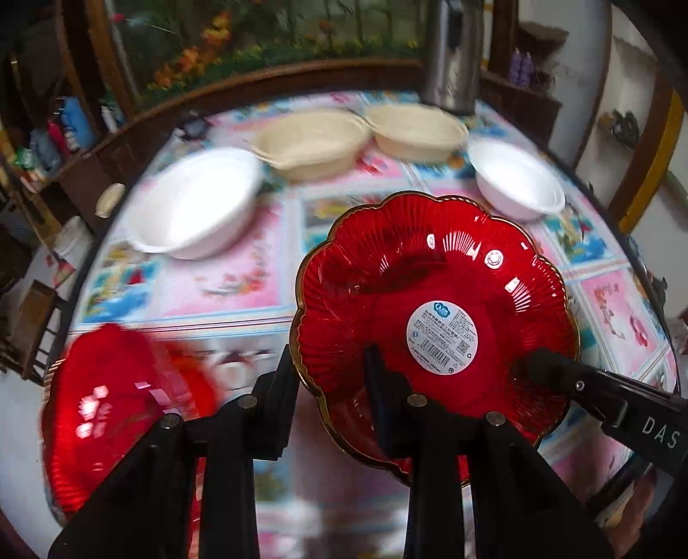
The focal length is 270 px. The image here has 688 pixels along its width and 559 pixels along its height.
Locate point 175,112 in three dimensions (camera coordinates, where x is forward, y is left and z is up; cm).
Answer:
(91.9, 75.2, 82.1)

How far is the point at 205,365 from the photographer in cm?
18.4

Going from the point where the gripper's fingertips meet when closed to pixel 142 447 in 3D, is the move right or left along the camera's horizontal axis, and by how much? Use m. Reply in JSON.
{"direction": "left", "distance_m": 0.053}

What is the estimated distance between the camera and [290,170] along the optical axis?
0.948 feet

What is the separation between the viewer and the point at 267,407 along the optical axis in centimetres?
7.7

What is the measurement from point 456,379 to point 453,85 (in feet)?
1.750

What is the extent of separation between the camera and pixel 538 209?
19.9 centimetres

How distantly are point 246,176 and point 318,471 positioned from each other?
27.6cm

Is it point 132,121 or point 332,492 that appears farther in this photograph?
point 132,121

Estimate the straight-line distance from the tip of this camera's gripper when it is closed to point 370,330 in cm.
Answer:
3.0

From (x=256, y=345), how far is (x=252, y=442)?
0.131 meters

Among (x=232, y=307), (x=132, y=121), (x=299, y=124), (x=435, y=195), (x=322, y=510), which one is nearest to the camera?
(x=322, y=510)

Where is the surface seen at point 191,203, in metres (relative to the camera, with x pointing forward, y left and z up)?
(0.278, 0.167, 0.094)

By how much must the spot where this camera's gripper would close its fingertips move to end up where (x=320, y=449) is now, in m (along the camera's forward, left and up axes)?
(0.015, 0.006, -0.073)

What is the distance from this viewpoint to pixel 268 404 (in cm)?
7.8

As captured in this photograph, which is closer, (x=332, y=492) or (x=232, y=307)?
(x=332, y=492)

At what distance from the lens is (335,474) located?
0.442ft

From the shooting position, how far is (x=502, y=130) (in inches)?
16.11

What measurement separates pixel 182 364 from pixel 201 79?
1.320 metres

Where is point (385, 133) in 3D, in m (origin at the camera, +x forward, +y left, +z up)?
(0.289, -0.067, 0.185)

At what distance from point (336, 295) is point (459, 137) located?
30.7 cm

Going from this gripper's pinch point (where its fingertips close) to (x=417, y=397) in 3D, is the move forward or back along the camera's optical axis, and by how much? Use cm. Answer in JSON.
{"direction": "back", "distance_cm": 5.2}

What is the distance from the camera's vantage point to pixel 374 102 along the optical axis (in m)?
0.480

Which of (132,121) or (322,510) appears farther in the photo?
(132,121)

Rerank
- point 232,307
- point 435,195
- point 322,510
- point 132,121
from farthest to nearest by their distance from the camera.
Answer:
point 132,121 → point 435,195 → point 232,307 → point 322,510

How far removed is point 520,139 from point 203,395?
26.27 inches

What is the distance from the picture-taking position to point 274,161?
269mm
